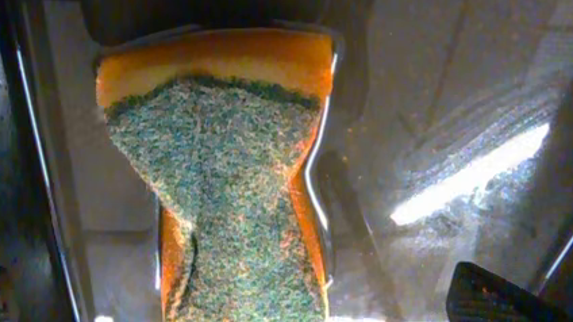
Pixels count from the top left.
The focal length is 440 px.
Guess how far the spot at (445, 157) is from the lens. Report lengths in metres.
The spot at (445, 157) sits 0.147 m from the camera.
Compute the norm of the vector from the spot at (445, 157) to the spot at (61, 210). Report lengths in metres.
The estimated distance from the spot at (61, 210) to the spot at (445, 157) is 0.128 m.
From this vantage point, how far off is the spot at (52, 283) (metres)?
The range from the camera to the spot at (52, 283) is 0.146 m.
From the camera's viewpoint, is the spot at (473, 194) closer in than the spot at (281, 149)? Write 1 for yes and 0 for no.
0
